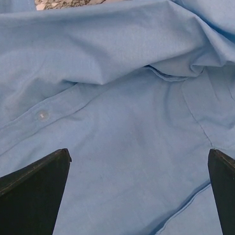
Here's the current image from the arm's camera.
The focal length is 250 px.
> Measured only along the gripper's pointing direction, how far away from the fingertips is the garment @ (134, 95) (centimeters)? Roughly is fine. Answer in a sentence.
Only counting the approach direction, the garment @ (134, 95) is forward of the fingertip plane by 14 cm.
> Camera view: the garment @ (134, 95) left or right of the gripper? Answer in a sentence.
Relative to the end effector, the garment @ (134, 95) falls on the left.
